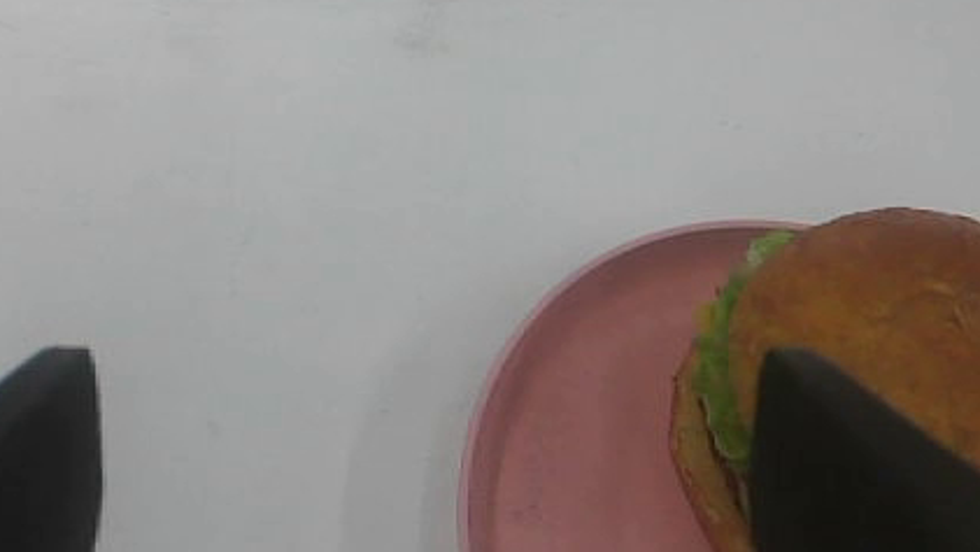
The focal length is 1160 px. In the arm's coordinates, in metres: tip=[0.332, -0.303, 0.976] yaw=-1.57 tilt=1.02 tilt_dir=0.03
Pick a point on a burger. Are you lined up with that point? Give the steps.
Burger: pixel (920, 369)
Where the gripper would land if it went straight down: below the picture
Offset right in the picture ≈ 0.101 m
Offset up in the picture ≈ 0.060 m
Picture right, in the arm's axes = (cos(yaw), sin(yaw)) = (cos(-1.57), sin(-1.57)) = (0.001, -1.000)
Picture up, in the arm's axes = (-sin(yaw), cos(yaw)) = (1.000, 0.001)
Move = offset right · picture right + offset up · picture up = 0.101 · (0.001, -1.000) + 0.060 · (1.000, 0.001) = (0.060, -0.101) m
Target = tip + move = (0.332, -0.303) + (0.060, -0.101) = (0.392, -0.404) m
Length of the move = √(0.060² + (-0.101)²) = 0.117 m
Lined up (within 0.02 m)? 0.117 ≥ 0.02, so no
